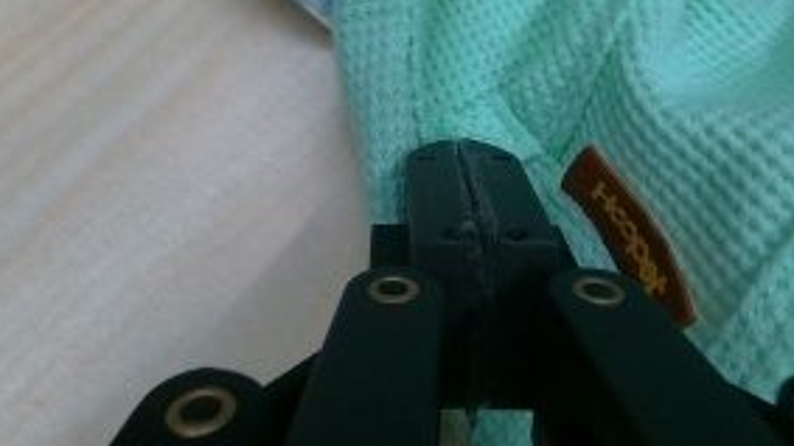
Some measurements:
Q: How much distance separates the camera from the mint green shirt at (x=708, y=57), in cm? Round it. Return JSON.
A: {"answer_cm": 11}
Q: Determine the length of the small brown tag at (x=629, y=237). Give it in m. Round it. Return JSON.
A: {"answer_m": 0.03}
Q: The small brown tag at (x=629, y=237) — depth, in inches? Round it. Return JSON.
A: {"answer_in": 4}
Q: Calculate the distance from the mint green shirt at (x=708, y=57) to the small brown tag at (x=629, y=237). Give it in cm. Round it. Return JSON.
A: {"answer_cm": 4}
